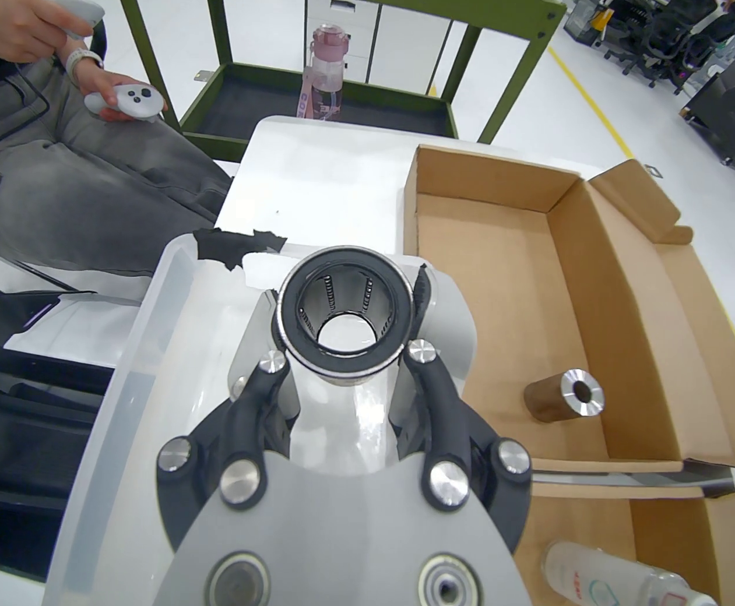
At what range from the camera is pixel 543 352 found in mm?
296

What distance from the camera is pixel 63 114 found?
390mm

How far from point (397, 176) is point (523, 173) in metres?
0.163

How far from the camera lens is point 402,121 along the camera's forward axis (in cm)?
75.8

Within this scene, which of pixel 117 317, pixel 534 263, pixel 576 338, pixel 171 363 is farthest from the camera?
pixel 117 317

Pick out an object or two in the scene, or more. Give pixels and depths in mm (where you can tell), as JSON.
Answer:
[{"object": "green cart", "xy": [347, 112], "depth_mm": 739}, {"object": "linear bearing", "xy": [347, 320]}, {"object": "clear plastic tray", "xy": [111, 401]}, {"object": "pink bottle", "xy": [326, 70], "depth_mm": 589}]

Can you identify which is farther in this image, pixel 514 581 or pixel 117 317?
pixel 117 317

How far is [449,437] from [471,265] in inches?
11.60

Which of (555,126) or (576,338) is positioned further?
(555,126)

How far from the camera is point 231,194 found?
344mm

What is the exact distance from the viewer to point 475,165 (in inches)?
13.22

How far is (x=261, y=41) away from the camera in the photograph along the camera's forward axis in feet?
5.562

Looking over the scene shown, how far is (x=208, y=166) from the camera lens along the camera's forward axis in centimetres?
46.4

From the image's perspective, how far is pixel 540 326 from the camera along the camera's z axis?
310 mm

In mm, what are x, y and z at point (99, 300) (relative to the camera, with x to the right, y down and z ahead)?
(-516, -3, 498)

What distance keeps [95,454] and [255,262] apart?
0.148m

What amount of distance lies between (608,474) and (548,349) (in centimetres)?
13.0

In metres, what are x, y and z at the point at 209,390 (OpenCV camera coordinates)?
(-0.142, 0.078, 0.244)
